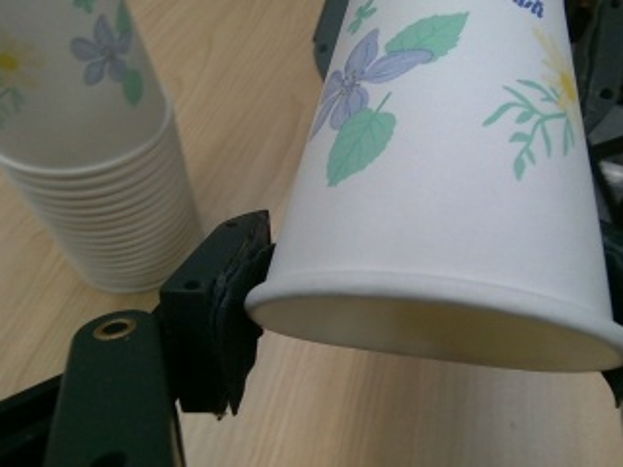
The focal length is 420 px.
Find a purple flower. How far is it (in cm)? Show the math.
Pixel: (100, 51)
Edges: (73, 50), (127, 50)
Apparent span = 127 - 73 = 54 px
Physical span ≈ 1.8 cm
Depth = focal length * physical span / apparent span = 420 * 1.8 / 54 = 14.0 cm
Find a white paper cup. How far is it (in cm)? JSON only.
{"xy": [439, 265], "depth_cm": 4.9}
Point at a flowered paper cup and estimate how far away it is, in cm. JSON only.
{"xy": [57, 82], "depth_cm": 13.9}
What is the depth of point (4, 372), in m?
0.201
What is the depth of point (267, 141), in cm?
32.3
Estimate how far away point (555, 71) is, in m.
0.070
